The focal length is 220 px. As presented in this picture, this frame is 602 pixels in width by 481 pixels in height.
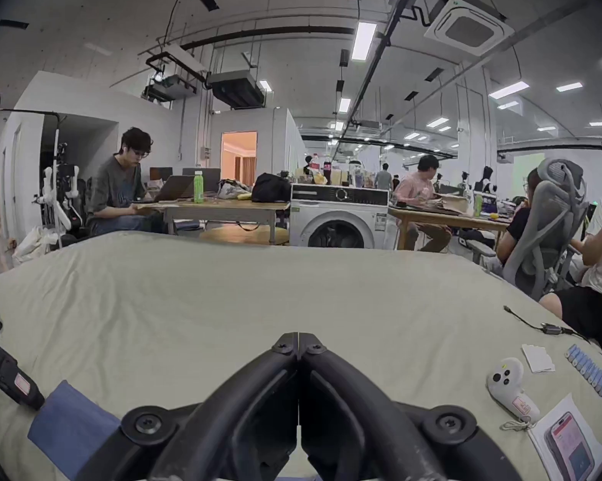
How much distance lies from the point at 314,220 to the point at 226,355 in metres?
1.035

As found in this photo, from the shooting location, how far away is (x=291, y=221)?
1.289 meters

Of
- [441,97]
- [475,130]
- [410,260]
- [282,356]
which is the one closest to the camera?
[282,356]

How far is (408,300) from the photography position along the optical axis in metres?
0.516

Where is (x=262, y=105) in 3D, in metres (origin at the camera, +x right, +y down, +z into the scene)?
(-1.111, -3.915, 5.452)

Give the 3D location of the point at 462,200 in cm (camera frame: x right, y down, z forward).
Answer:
(110.0, -27.1, 120.5)

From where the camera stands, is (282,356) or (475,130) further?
(475,130)

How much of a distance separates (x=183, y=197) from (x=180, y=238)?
1.365ft

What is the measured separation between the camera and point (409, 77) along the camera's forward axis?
217.61 inches

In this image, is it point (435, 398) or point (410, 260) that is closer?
point (435, 398)

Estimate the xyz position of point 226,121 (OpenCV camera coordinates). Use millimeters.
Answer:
(-2178, -3504, 5583)

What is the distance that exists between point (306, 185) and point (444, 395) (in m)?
1.174

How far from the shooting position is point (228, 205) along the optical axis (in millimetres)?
1082

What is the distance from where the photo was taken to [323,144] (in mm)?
7468

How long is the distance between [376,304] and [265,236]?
1.228 m

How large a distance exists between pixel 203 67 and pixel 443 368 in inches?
218.55

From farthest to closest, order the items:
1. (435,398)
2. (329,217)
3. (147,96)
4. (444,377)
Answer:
(147,96) > (329,217) > (444,377) > (435,398)

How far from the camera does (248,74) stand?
4012 mm

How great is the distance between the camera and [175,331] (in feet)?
1.132

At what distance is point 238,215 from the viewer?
116.0 cm

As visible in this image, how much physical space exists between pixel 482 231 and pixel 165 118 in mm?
7803

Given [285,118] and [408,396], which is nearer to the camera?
[408,396]

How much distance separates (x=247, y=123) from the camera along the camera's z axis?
5.605 metres
